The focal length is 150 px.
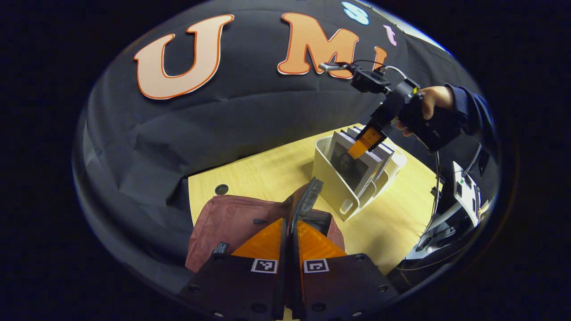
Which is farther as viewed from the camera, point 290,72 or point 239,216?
point 290,72

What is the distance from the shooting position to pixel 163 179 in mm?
429

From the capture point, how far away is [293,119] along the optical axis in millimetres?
585

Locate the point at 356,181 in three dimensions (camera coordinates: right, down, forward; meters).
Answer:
(0.204, 0.059, 0.368)

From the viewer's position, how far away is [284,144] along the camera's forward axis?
70.1 cm

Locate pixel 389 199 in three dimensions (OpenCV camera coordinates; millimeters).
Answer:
(429, 166, 454)

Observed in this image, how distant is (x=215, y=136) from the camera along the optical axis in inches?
18.66

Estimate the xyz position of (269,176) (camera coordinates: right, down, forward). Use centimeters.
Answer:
(-6.3, 6.0, 57.6)

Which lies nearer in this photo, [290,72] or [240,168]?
[290,72]

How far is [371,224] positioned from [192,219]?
0.633m

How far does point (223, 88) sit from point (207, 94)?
55 mm

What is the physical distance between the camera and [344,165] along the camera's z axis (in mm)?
401

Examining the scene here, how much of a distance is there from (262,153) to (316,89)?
0.409 m

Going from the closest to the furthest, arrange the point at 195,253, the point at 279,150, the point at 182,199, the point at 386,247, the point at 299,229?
the point at 299,229
the point at 195,253
the point at 386,247
the point at 182,199
the point at 279,150

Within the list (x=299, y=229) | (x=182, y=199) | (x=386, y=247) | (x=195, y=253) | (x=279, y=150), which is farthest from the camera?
(x=279, y=150)

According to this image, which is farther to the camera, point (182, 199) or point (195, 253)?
point (182, 199)

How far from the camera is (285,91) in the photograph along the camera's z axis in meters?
0.454

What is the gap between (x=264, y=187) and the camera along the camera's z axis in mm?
534

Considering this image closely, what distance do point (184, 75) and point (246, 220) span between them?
49.2 centimetres

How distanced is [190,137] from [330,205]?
1.853 feet

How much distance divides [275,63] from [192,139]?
40.6cm

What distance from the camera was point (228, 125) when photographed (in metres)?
0.467

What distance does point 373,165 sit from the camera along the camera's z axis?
0.296 meters
